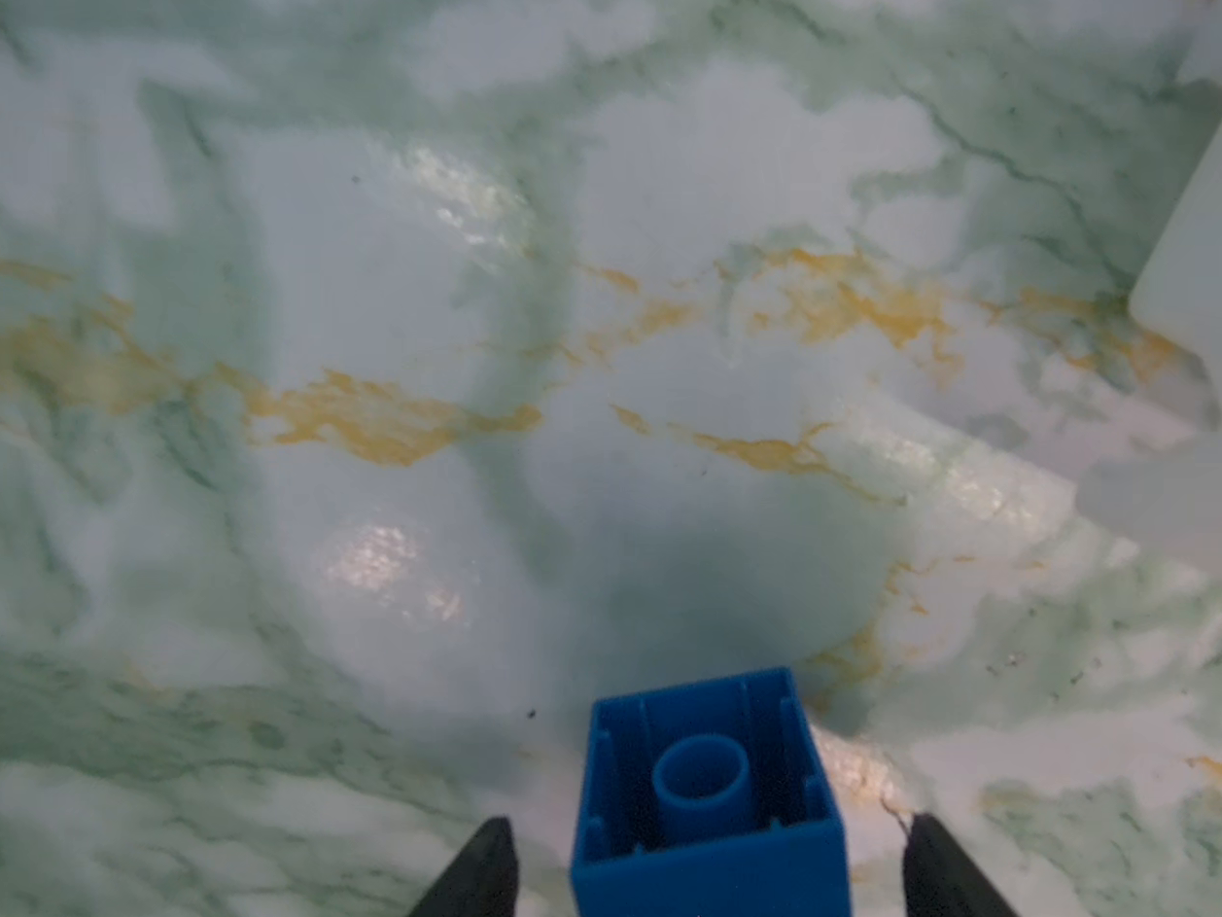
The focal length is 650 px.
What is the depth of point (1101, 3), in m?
0.08
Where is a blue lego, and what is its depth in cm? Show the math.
Pixel: (708, 871)
Endpoints: (580, 915), (847, 867)
Apparent size = sqrt((847 - 580)^2 + (915 - 867)^2) = 271 px
Real size: about 3.1 cm
Depth = focal length * real size / apparent size = 650 * 3.1 / 271 = 7.4 cm
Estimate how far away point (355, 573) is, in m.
0.10
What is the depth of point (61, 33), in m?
0.08
